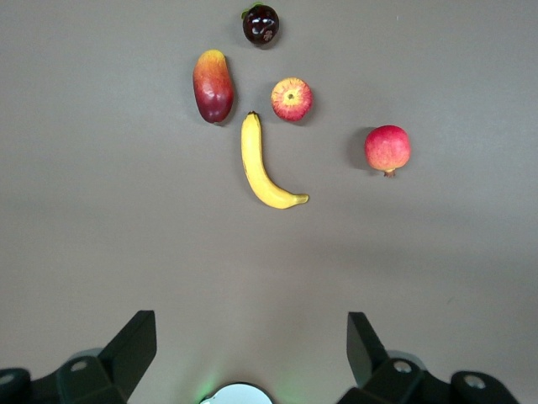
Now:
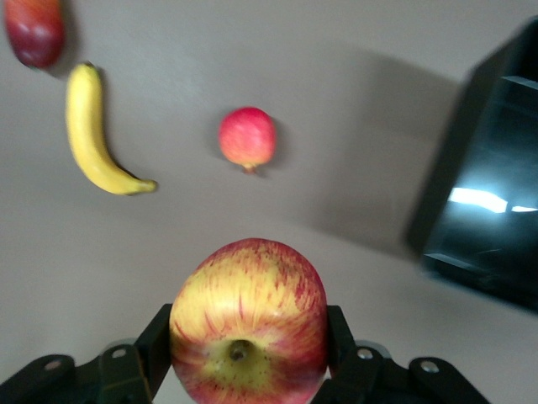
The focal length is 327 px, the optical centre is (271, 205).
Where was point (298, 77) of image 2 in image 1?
[414, 96]
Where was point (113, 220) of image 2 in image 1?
[276, 230]
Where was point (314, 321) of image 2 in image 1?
moved
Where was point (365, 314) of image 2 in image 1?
[489, 276]
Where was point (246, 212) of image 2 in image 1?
[383, 207]
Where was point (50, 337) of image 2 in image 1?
[229, 334]
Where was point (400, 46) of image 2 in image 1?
[494, 58]
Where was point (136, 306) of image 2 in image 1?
[298, 298]
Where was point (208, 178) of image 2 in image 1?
[350, 185]
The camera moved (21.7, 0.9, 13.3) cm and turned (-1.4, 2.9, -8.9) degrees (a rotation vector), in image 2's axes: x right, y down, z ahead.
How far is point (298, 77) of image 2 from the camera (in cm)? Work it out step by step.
Match in image 1: (414, 96)
Lens distortion: small
With the camera's turn undone = (414, 96) rotated by (1.4, -2.9, 8.9) degrees = (411, 111)
Shift in x = 411 - 298 = 113 px
Pixels from centre = 411 - 271 = 140 px
Depth = (focal length * move right - pixels from centre * move ahead) / shift = (327 * 21.7 - 140 * 13.3) / 113 = (7095.9 - 1862) / 113 = 5233.9 / 113 = 46.3 cm
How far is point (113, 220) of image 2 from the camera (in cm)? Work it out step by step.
Match in image 1: (276, 230)
Lens distortion: small
With the camera's turn undone = (276, 230) rotated by (1.4, -2.9, 8.9) degrees = (256, 221)
Shift in x = 256 - 113 = 143 px
Pixels from centre = 256 - 271 = -15 px
Depth = (focal length * move right - pixels from centre * move ahead) / shift = (327 * 21.7 - (-15) * 13.3) / 143 = (7095.9 - (-199.5)) / 143 = 7295.4 / 143 = 51.0 cm
